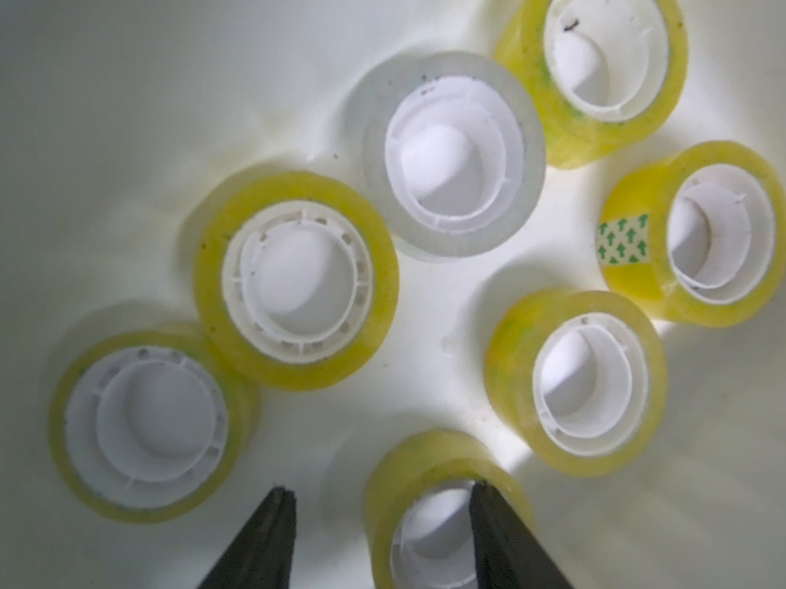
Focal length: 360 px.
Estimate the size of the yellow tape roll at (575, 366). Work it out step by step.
True size: about 4.6 cm
Edges: (520, 435), (643, 313)
Size in the image = sqrt((643 - 520)^2 + (435 - 313)^2) = 173 px
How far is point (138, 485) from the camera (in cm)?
8.6
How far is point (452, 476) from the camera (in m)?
0.093
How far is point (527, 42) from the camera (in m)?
0.093
